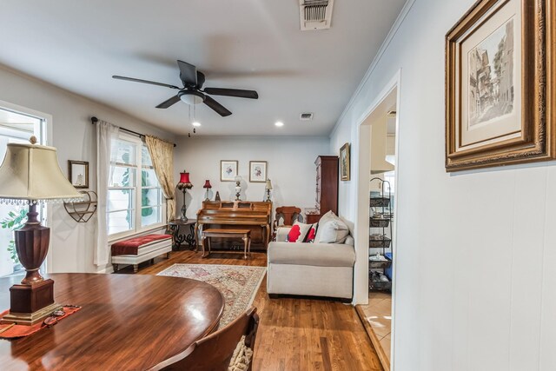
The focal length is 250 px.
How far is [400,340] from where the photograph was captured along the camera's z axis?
5.19 ft

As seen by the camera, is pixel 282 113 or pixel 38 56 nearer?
pixel 38 56

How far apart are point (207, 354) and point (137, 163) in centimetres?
470

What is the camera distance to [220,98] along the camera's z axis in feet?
10.6

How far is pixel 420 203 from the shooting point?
1.37 metres

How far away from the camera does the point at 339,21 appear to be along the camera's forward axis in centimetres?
169

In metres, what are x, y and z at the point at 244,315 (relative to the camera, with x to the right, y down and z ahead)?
(-0.10, 0.39, 0.76)

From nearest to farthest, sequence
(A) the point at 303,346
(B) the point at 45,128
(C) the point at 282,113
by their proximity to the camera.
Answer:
(A) the point at 303,346, (B) the point at 45,128, (C) the point at 282,113

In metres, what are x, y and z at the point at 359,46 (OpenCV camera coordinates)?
(0.64, -1.10, 1.99)

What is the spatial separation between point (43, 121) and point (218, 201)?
3232 mm

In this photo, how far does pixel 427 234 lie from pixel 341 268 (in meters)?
1.73

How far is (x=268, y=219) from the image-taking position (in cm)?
519

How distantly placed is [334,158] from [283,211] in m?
1.90

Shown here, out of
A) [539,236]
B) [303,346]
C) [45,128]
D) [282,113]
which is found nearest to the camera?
[539,236]

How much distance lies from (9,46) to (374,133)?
11.9 feet

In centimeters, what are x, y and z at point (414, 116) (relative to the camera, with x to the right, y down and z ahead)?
(79, -40, 146)

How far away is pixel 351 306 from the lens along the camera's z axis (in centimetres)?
286

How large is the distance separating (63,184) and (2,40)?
6.10ft

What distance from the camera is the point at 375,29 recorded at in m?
1.77

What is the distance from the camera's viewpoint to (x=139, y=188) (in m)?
4.62

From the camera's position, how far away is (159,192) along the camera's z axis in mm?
5289

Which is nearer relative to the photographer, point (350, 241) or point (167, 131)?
point (350, 241)

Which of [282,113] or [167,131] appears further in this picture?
[167,131]
